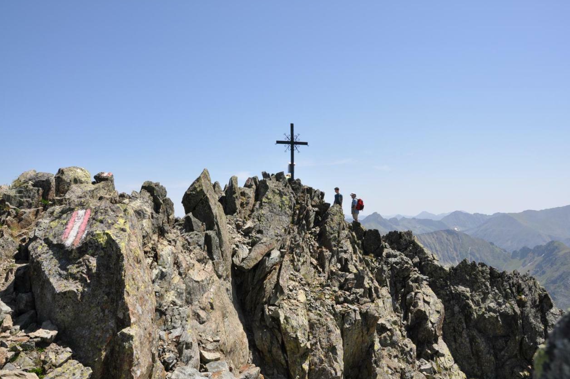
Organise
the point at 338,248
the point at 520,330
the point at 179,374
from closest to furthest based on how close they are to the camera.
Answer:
the point at 179,374 < the point at 338,248 < the point at 520,330

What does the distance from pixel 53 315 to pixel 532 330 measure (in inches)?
1740

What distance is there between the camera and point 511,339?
120ft

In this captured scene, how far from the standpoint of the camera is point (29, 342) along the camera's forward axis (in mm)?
11832

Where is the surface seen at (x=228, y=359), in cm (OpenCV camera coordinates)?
(-309, 930, 1841)

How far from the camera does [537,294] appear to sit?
3974 centimetres

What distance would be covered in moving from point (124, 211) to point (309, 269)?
52.6 ft

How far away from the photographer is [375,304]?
28.3m

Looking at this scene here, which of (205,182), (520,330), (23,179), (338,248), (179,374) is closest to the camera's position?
(179,374)

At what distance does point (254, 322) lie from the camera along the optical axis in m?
23.0

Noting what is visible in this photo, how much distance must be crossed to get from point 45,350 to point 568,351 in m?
14.8

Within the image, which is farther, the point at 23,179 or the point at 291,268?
the point at 291,268

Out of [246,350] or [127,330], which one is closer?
[127,330]

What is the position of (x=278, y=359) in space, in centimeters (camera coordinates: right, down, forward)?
(-45, 1125, 2226)

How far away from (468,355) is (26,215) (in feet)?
136

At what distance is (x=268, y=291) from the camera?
938 inches

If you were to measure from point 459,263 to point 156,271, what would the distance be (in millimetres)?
38764

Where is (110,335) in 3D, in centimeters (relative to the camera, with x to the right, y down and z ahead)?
(-662, 556, 1277)

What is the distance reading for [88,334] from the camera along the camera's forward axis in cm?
1274

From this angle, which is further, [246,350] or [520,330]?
[520,330]

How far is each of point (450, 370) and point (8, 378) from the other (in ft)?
114

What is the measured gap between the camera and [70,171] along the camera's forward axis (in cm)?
2270

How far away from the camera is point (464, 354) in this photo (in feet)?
119
